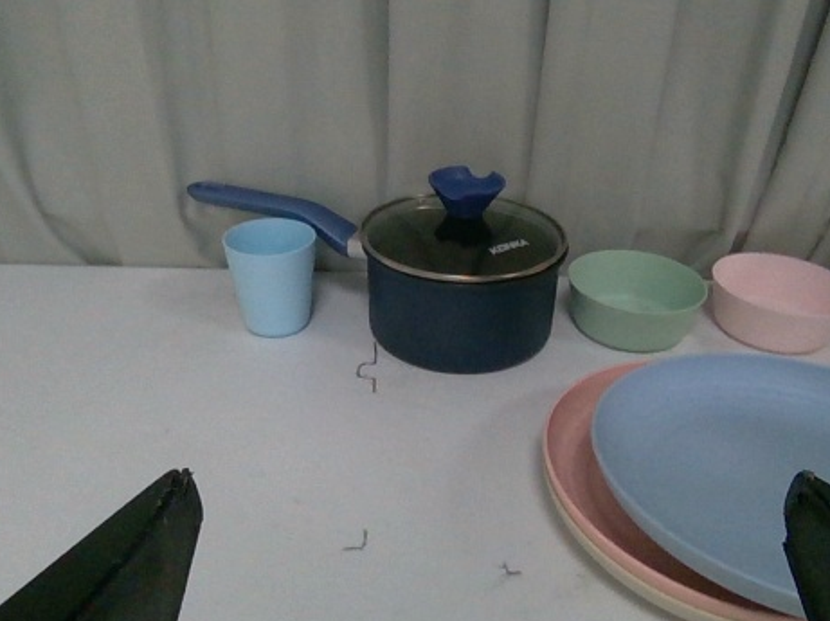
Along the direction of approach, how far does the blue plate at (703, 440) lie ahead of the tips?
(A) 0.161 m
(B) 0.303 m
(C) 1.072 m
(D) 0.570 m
(B)

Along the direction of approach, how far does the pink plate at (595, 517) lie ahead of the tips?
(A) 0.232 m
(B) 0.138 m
(A)

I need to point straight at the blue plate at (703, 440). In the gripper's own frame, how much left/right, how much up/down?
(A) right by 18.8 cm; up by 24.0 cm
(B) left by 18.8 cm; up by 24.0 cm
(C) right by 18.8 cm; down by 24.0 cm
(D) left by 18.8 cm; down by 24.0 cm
(C)

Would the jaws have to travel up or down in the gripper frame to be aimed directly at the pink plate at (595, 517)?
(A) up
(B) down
(B)

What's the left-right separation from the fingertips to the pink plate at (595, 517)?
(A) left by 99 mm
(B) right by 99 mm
(B)

